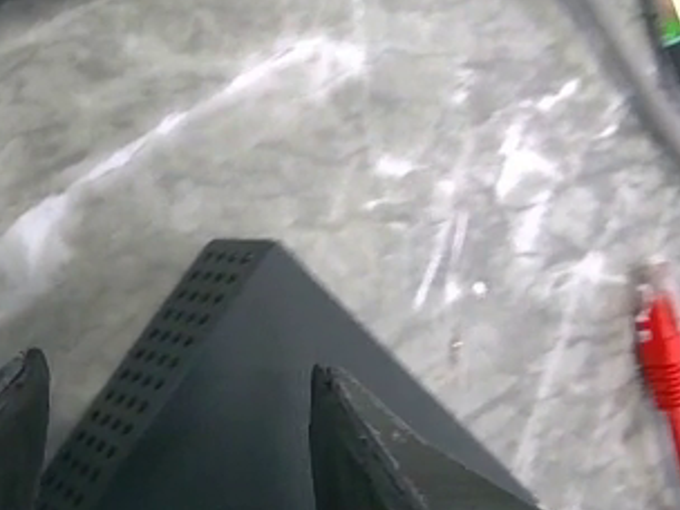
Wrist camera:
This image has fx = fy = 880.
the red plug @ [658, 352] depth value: 10.7 in.
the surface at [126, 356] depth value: 6.8 in.
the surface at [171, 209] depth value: 7.2 in.
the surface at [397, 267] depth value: 8.7 in.
